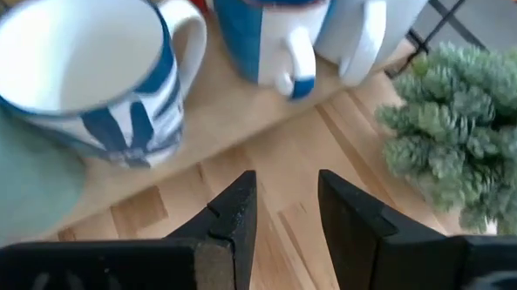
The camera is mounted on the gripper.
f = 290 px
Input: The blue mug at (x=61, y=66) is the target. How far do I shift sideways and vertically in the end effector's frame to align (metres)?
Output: It's 0.123 m to the left and 0.036 m up.
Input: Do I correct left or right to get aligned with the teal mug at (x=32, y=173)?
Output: The answer is left.
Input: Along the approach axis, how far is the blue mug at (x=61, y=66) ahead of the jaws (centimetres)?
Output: 6.5 cm ahead.
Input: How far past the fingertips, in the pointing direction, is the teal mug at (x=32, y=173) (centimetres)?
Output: Estimated 4.0 cm.
